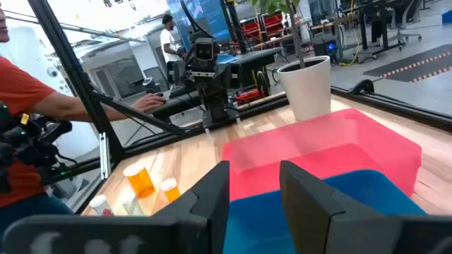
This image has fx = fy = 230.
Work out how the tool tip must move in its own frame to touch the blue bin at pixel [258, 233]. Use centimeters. right by 2.7 cm, then down by 17.7 cm, then forward by 13.8 cm
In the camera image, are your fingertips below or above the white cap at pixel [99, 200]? above
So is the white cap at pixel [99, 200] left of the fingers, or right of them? left
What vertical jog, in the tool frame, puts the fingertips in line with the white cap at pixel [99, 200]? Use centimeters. down by 21.7 cm
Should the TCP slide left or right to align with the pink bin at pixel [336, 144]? right
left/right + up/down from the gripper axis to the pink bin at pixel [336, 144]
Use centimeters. right by 20.7 cm, then down by 13.3 cm
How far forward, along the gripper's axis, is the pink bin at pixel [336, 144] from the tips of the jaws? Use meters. 0.331 m
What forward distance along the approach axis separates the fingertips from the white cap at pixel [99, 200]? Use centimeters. 25.9 cm
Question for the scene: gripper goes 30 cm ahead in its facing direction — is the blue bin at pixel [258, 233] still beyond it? no
